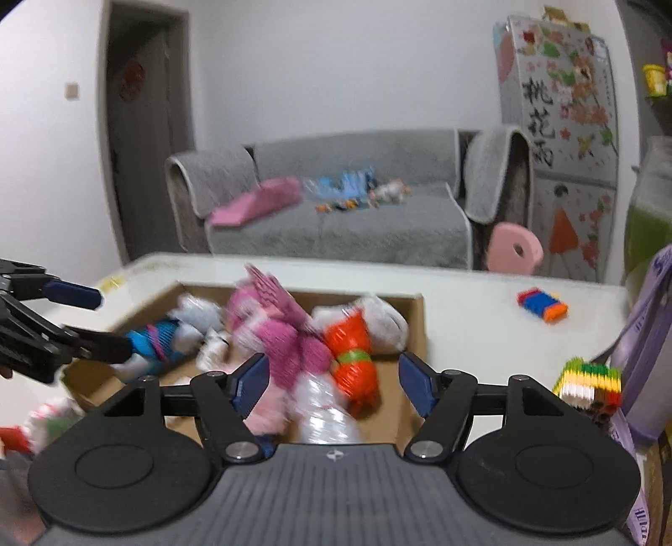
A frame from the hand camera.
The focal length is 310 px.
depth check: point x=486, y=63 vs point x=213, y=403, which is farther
Point x=486, y=63.
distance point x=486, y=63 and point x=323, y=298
1.75 meters.
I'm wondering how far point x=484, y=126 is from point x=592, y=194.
0.72 meters.
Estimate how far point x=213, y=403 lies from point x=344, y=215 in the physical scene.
1.23 meters.
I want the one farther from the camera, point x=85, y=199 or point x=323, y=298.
Point x=85, y=199.
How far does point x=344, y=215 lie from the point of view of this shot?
1.26 meters.
